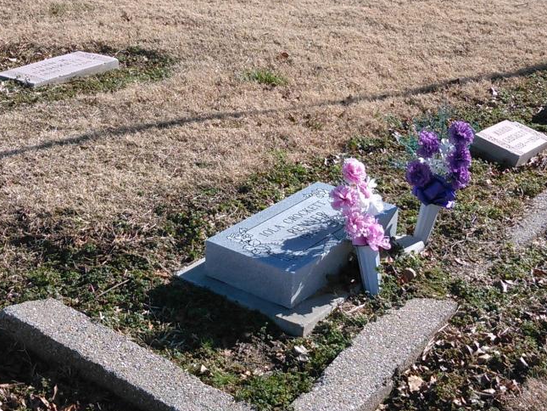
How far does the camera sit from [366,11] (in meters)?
11.0

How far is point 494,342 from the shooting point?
12.8 feet

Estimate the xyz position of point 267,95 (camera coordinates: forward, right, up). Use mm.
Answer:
(7346, -58, 1070)

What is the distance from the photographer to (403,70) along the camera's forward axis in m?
8.41

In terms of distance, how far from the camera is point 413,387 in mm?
3538

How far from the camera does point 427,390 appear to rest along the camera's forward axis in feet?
11.6

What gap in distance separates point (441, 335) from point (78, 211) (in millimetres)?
2453

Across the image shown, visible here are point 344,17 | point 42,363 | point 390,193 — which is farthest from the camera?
point 344,17

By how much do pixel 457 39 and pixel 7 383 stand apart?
7.91 metres

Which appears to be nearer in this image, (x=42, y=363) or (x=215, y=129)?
(x=42, y=363)

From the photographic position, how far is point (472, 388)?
11.7 feet

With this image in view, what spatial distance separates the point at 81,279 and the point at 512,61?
257 inches

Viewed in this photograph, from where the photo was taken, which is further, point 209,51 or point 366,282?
point 209,51

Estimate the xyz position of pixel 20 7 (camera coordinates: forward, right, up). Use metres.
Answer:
(10.10, -3.39, 2.66)

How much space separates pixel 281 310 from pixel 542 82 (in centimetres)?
564

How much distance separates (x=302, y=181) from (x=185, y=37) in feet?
13.7

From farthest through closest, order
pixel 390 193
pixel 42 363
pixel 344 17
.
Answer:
pixel 344 17
pixel 390 193
pixel 42 363

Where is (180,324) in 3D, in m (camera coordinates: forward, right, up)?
(3.89, -0.48, -0.62)

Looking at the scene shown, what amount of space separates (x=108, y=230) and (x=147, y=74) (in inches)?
137

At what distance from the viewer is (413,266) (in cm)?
449

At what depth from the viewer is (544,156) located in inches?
252

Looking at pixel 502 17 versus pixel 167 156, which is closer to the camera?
pixel 167 156

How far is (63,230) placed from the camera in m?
4.68
